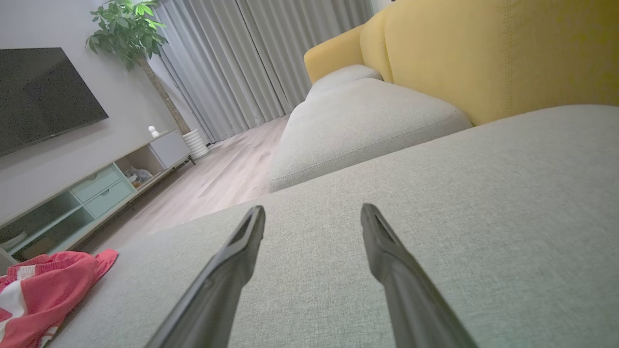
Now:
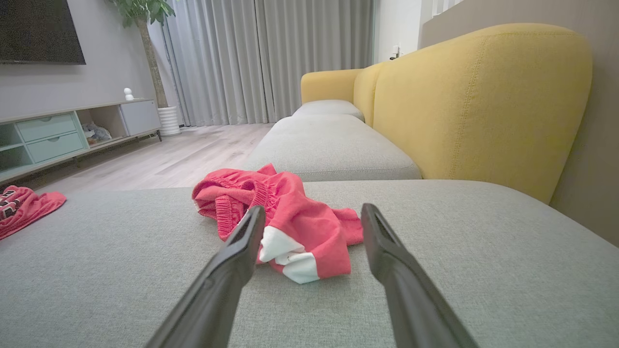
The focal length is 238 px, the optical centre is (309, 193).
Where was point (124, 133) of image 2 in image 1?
[161, 168]
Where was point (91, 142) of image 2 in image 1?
[136, 185]
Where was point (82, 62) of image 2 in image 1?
[105, 116]
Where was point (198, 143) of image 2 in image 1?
[227, 156]
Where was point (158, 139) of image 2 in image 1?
[192, 163]
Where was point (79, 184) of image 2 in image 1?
[138, 226]
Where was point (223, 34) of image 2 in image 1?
[217, 43]
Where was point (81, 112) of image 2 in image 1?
[119, 162]
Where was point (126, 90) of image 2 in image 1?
[150, 128]
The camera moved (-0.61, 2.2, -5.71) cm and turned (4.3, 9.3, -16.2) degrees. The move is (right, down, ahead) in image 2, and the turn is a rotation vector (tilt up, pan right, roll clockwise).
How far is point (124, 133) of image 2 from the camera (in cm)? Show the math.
Same point in image 1: (161, 168)
Lens distortion: small
Corrected for the turn = (161, 168) rotated by (-4.3, -9.3, 16.2) degrees = (116, 133)
Disparity in x = 116 - 124 = -8 px, too small to triangulate
Depth ≈ 236.6 cm
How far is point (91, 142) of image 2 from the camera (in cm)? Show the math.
Same point in image 1: (136, 185)
Lens distortion: too large to triangulate
Depth ≈ 208.8 cm
